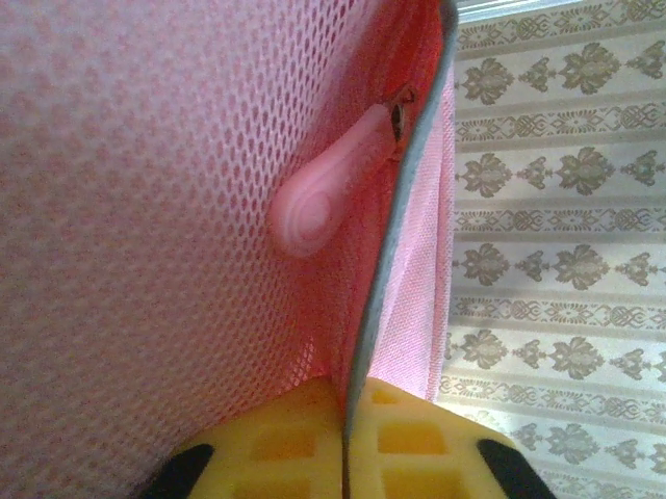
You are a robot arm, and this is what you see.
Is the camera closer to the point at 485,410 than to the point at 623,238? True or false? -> False.
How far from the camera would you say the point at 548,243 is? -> Looks like 60.8 cm.
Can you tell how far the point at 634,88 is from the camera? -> The depth is 54.4 cm.
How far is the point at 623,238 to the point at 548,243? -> That's roughly 9.6 cm.
